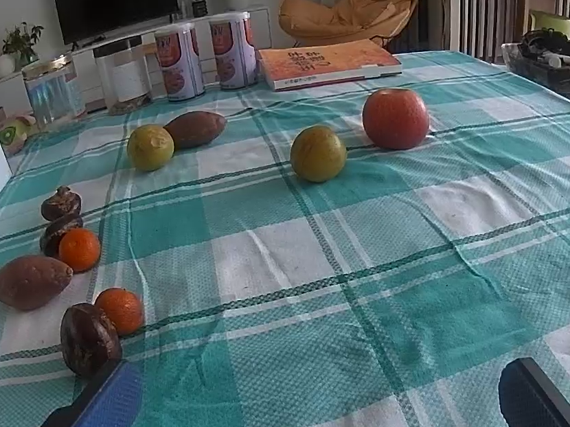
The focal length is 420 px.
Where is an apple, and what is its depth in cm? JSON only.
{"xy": [393, 114], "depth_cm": 39.1}
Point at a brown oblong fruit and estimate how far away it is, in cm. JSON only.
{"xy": [27, 282], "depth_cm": 25.0}
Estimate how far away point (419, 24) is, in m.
2.33
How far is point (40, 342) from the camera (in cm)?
23.9
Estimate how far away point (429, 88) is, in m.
0.56
